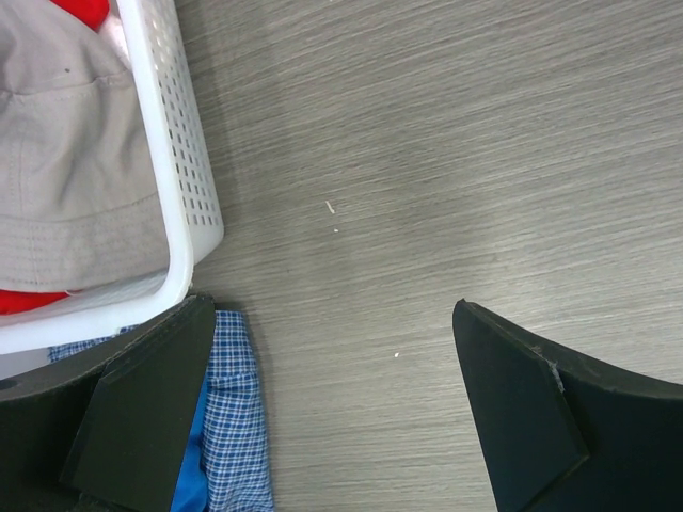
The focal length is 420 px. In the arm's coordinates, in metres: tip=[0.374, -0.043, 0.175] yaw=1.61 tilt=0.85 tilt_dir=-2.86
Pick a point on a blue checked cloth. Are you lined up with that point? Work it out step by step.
Blue checked cloth: at (236, 468)
Where the gripper would land if it went straight down: (393, 271)
Offset right in the image: about -0.111 m
Offset up in the image: about -0.146 m
Image right, in the arm's axes = (cos(yaw), sin(yaw)) = (cos(1.61), sin(1.61)) = (-0.039, 0.999)
Image up, in the arm's axes = (-sin(yaw), cos(yaw)) = (-0.999, -0.039)
Move = offset right * image right + offset up * image up = -0.111 * (-0.039, 0.999) + (-0.146) * (-0.999, -0.039) = (0.150, -0.105) m
New position = tip + move = (0.374, -0.043) + (0.150, -0.105) = (0.524, -0.148) m
Length of the move = sqrt(0.150^2 + (-0.105)^2) = 0.183 m
Lined up (within 0.02 m)? 0.183 >= 0.02, so no
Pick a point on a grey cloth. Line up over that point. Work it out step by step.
Grey cloth: at (81, 224)
Where the gripper would land if it went straight down: (393, 271)
Offset right in the image: about -0.192 m
Offset up in the image: about 0.034 m
Image right, in the arm's axes = (cos(yaw), sin(yaw)) = (cos(1.61), sin(1.61)) = (-0.039, 0.999)
Image up, in the arm's axes = (-sin(yaw), cos(yaw)) = (-0.999, -0.039)
Move = offset right * image right + offset up * image up = -0.192 * (-0.039, 0.999) + 0.034 * (-0.999, -0.039) = (-0.026, -0.193) m
New position = tip + move = (0.374, -0.043) + (-0.026, -0.193) = (0.348, -0.236) m
Length of the move = sqrt((-0.026)^2 + (-0.193)^2) = 0.195 m
Lined up to begin with (within 0.02 m)? 0.195 >= 0.02, so no
